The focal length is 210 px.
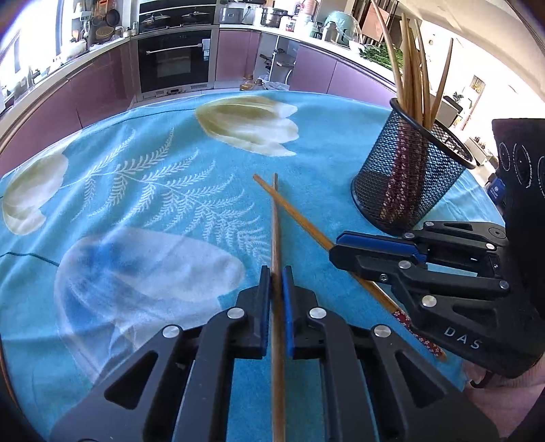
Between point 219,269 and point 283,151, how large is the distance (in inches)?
5.43

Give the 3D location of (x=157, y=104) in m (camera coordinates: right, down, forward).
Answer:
(-0.150, -0.147, 0.206)

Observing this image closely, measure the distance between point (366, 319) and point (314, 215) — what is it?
0.090m

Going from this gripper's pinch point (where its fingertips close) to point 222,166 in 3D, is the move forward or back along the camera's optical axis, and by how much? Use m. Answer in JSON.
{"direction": "forward", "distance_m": 0.050}

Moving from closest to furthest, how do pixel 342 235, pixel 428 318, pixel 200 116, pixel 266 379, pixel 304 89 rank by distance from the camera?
1. pixel 428 318
2. pixel 266 379
3. pixel 342 235
4. pixel 200 116
5. pixel 304 89

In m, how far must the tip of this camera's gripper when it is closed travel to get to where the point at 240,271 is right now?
0.021

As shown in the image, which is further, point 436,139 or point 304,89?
point 304,89

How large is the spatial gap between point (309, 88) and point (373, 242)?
1.248 m

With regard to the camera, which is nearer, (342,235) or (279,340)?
(279,340)

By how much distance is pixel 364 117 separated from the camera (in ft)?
0.990

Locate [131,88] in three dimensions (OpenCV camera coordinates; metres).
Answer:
(-1.473, -1.351, 1.447)

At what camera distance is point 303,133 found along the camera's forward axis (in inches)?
9.33

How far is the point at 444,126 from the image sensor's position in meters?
0.139

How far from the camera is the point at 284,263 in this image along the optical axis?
13.7cm

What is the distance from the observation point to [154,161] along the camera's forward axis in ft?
0.555

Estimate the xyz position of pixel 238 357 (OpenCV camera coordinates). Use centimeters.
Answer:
(-1.4, 5.2, 6.6)

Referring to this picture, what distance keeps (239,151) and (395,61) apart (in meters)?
0.174

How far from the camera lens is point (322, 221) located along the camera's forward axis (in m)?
0.165

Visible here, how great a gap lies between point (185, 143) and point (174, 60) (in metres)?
2.232

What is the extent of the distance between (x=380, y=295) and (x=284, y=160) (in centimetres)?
15.0

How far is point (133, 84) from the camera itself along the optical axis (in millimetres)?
1444

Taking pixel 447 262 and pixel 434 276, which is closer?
pixel 434 276

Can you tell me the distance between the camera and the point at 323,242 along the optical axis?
0.487 ft

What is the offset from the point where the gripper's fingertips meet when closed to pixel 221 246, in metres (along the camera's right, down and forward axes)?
(-0.035, -0.017, 0.006)

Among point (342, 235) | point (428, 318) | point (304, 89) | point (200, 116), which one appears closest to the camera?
point (428, 318)

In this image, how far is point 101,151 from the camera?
0.513ft

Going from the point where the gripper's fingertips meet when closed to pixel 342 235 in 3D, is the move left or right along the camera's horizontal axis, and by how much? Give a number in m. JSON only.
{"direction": "right", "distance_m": 0.044}
